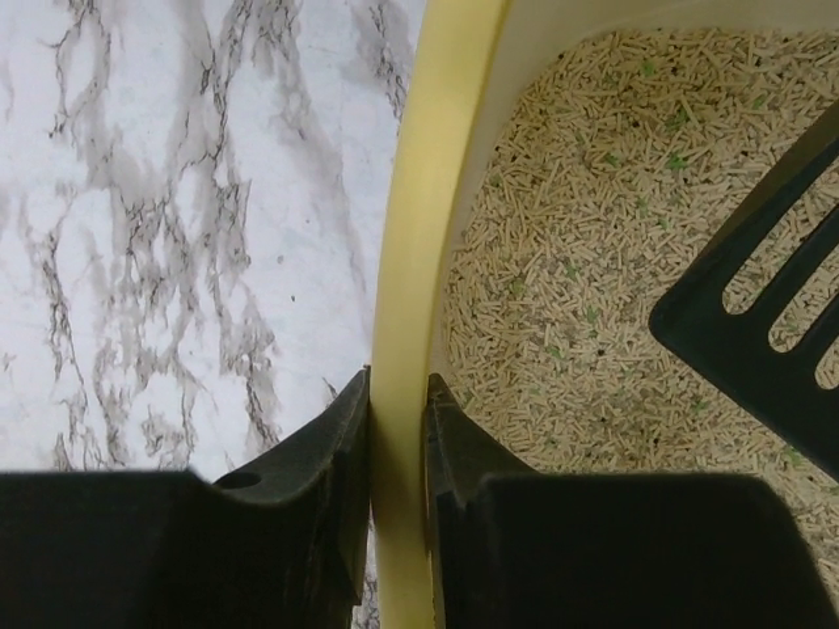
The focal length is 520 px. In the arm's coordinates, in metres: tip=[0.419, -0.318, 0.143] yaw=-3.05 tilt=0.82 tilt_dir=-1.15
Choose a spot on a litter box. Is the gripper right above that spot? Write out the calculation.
Litter box: pixel (481, 49)
Spot straight below the gripper: (464, 347)
Error right in the picture ≈ 0.032 m
Error up in the picture ≈ 0.074 m
Picture right, in the arm's axes = (cos(yaw), sin(yaw)) = (cos(-3.05), sin(-3.05)) = (-0.996, -0.091)
Picture up, in the arm's axes = (-sin(yaw), cos(yaw)) = (0.091, -0.996)
Move = error right × picture right + error up × picture up = 0.032 × (-0.996, -0.091) + 0.074 × (0.091, -0.996) = (-0.025, -0.077) m
New position = tip + move = (0.419, -0.318) + (-0.025, -0.077) = (0.394, -0.395) m
Distance to move = √((-0.025)² + (-0.077)²) = 0.081 m
Lined up (within 0.02 m)? 0.081 ≥ 0.02, so no
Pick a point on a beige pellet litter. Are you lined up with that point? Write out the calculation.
Beige pellet litter: pixel (648, 131)
Spot straight below the gripper: (464, 347)
Error right in the picture ≈ 0.070 m
Error up in the picture ≈ 0.089 m
Picture right, in the arm's axes = (cos(yaw), sin(yaw)) = (cos(-3.05), sin(-3.05)) = (-0.996, -0.091)
Picture up, in the arm's axes = (-sin(yaw), cos(yaw)) = (0.091, -0.996)
Move = error right × picture right + error up × picture up = 0.070 × (-0.996, -0.091) + 0.089 × (0.091, -0.996) = (-0.062, -0.095) m
New position = tip + move = (0.419, -0.318) + (-0.062, -0.095) = (0.357, -0.413) m
Distance to move = √((-0.062)² + (-0.095)²) = 0.113 m
Lined up (within 0.02 m)? 0.113 ≥ 0.02, so no
